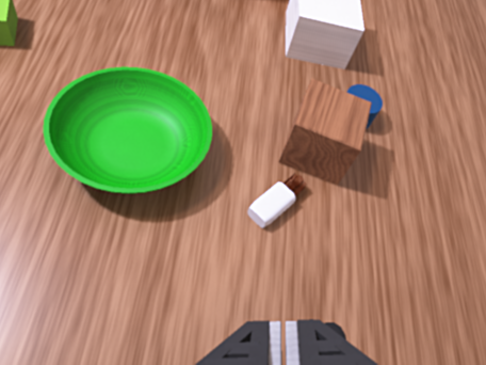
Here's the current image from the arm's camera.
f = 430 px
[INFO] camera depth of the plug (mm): 288
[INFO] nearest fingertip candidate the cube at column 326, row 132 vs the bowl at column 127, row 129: cube
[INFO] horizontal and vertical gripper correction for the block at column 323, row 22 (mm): right: 36 / up: 92
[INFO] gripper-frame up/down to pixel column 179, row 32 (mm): up: 85
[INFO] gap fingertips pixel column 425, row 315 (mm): 225
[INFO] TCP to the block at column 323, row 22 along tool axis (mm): 295
